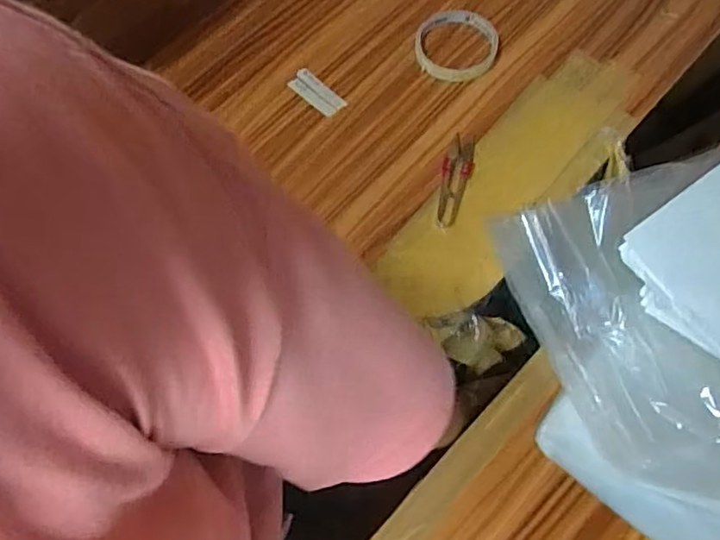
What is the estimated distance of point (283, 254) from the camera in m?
0.190

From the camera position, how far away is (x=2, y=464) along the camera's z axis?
11.9 cm

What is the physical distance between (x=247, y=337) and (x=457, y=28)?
0.559 metres

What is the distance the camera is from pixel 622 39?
2.083 feet

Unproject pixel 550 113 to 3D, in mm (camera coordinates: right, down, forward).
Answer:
(191, -157, 599)

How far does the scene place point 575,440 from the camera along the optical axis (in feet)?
1.547

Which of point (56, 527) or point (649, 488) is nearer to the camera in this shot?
point (56, 527)

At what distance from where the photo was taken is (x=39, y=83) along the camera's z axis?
4.48 inches

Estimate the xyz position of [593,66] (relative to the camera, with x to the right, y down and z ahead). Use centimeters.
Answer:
(24.2, -21.1, 62.0)

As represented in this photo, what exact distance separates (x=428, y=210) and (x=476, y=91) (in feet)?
0.477

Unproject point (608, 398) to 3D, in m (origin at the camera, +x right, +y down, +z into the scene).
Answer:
(0.198, 0.103, 0.476)

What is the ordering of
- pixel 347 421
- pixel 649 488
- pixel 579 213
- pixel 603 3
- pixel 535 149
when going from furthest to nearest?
pixel 603 3 → pixel 535 149 → pixel 579 213 → pixel 649 488 → pixel 347 421

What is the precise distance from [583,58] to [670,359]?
1.069 feet

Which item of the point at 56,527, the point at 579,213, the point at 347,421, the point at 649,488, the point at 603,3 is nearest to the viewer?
the point at 56,527

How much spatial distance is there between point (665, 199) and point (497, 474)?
27.3 cm

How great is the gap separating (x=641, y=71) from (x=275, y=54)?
381 mm

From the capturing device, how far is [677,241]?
508 mm

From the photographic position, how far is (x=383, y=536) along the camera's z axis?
0.458 m

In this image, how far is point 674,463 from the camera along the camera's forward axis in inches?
17.91

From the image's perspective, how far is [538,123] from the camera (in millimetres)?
595

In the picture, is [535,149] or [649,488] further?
[535,149]

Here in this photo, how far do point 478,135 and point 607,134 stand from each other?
0.412 feet
